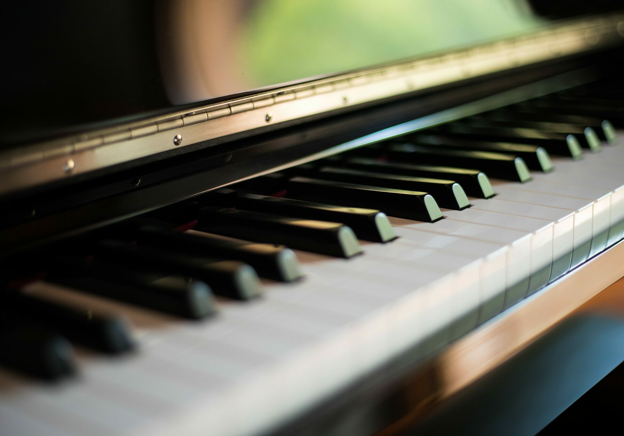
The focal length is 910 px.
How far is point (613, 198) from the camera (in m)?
0.364
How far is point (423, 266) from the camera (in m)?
0.288
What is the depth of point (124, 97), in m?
0.313
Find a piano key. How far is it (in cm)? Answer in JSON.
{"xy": [133, 286], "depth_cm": 26.8}
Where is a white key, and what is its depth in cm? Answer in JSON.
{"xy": [461, 250], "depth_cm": 30.0}
